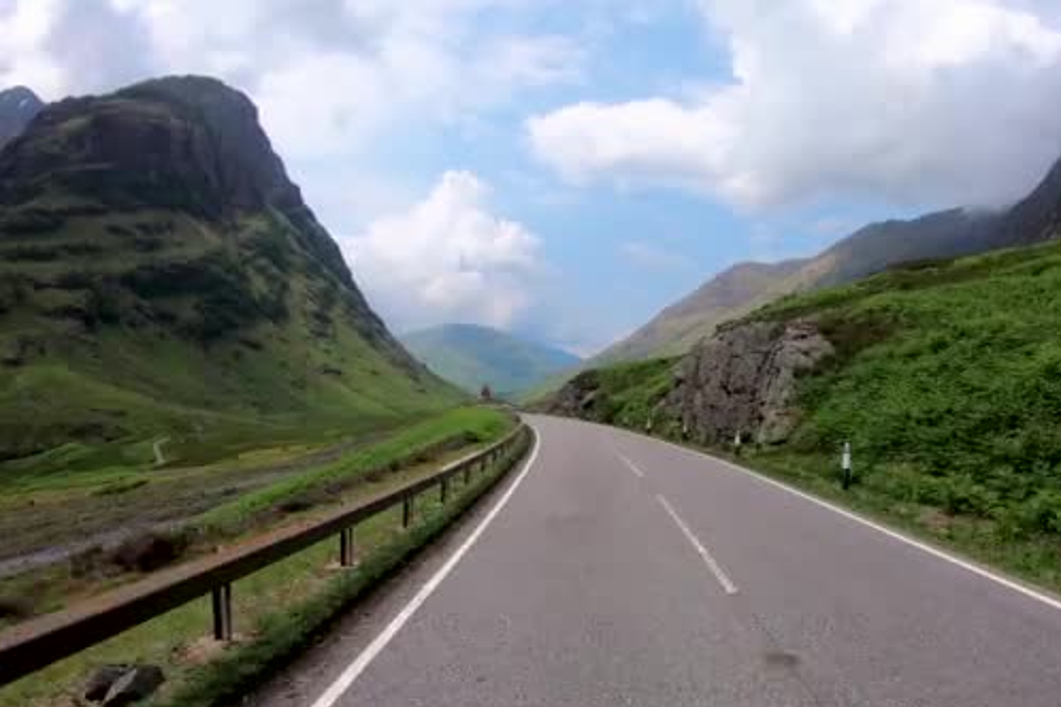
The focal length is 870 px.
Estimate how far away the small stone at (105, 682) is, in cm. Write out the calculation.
Edges: (123, 662), (87, 701)
Physical size ~ 36.7 cm
Apparent size = sqrt((123 - 87)**2 + (701 - 662)**2) = 53 px
Depth = focal length * physical size / apparent size = 870 * 36.7 / 53 = 602.4 cm
